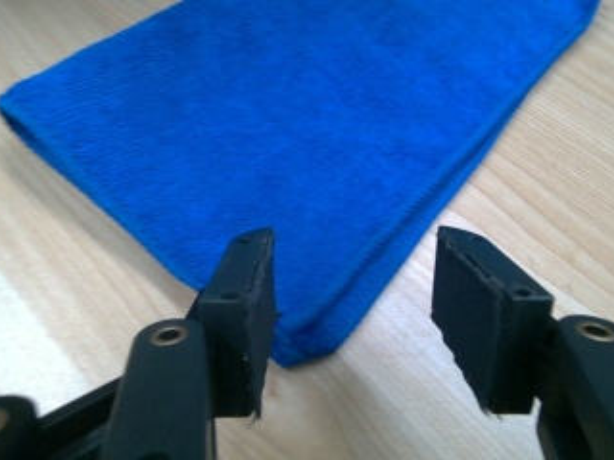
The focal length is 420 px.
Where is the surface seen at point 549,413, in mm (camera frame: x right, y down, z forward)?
(39, 29, 65)

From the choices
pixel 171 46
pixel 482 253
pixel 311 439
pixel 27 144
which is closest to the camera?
pixel 482 253

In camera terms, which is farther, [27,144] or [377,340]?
[27,144]

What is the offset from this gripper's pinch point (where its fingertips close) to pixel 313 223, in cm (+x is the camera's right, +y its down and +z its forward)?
(-1.0, -0.9, 4.1)

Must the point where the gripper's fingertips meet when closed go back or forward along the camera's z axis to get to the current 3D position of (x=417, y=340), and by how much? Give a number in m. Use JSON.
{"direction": "forward", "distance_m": 0.028}

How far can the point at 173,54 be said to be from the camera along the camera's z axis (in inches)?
7.08

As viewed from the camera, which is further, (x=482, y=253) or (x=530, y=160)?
(x=530, y=160)

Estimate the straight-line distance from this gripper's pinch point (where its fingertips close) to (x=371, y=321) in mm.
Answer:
40

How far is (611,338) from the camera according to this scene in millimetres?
61

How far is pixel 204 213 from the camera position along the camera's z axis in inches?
5.91

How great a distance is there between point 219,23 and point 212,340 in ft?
0.557

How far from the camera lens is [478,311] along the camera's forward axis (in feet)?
0.247

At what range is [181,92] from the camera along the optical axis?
6.80 inches

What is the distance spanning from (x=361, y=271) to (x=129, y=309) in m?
0.078

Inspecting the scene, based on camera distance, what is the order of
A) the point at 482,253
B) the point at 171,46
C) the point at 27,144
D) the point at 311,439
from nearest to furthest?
the point at 482,253, the point at 311,439, the point at 27,144, the point at 171,46

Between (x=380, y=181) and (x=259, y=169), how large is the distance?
4.8 cm

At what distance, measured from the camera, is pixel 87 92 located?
163mm

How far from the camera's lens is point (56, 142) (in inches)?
5.98

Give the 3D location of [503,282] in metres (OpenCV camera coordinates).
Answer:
(0.034, 0.009, 0.071)

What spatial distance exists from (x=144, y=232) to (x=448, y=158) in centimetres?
12.3

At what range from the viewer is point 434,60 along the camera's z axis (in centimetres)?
20.4

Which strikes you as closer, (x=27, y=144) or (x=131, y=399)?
(x=131, y=399)

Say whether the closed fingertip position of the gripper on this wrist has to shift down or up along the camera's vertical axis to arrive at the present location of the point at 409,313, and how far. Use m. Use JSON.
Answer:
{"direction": "down", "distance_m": 0.023}

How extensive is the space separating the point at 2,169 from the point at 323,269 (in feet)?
0.412

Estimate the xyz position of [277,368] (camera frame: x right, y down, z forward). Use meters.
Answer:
(-0.009, 0.043, 0.129)

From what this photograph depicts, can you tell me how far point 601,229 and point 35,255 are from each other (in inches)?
8.53

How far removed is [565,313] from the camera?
0.150 m
